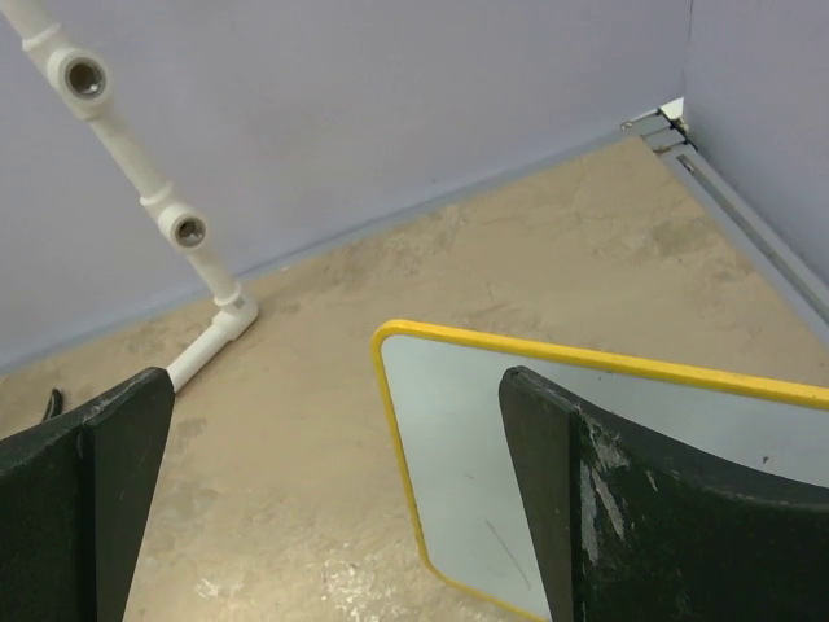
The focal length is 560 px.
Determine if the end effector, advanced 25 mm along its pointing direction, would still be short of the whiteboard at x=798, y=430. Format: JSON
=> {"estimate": false}
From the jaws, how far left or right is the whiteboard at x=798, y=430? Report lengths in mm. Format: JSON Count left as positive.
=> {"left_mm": -149}
